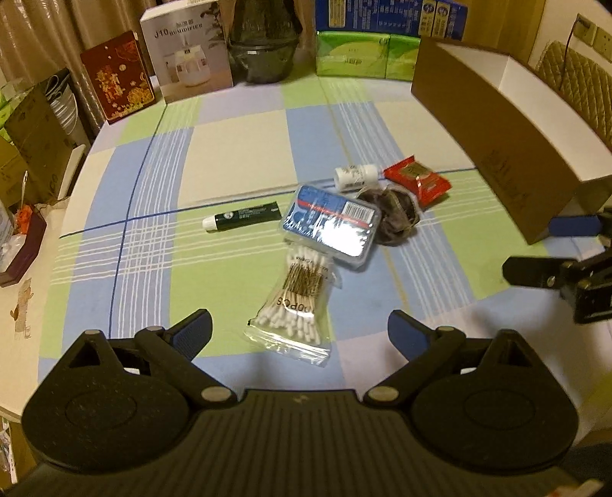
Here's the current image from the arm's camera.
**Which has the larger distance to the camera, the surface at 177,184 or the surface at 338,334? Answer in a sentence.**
The surface at 177,184 sits farther back.

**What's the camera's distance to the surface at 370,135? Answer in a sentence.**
It's about 37.6 centimeters away.

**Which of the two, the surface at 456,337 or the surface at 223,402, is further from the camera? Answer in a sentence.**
It's the surface at 456,337.

